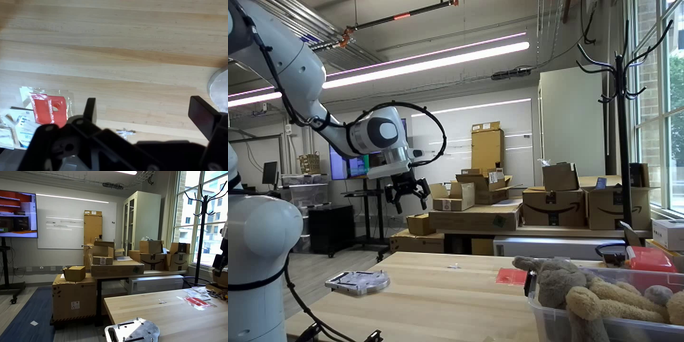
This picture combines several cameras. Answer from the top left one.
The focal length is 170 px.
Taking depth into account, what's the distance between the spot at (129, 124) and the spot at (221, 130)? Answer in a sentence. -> The distance of the spot at (129, 124) from the spot at (221, 130) is about 53.2 cm.
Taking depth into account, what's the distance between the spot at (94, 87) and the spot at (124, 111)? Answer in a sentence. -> The distance of the spot at (94, 87) from the spot at (124, 111) is about 13.1 cm.
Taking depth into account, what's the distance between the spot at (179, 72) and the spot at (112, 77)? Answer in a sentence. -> The distance of the spot at (179, 72) from the spot at (112, 77) is about 19.6 cm.
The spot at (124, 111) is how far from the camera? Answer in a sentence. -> The spot at (124, 111) lies at roughly 59.4 cm from the camera.
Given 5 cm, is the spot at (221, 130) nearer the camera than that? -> No.
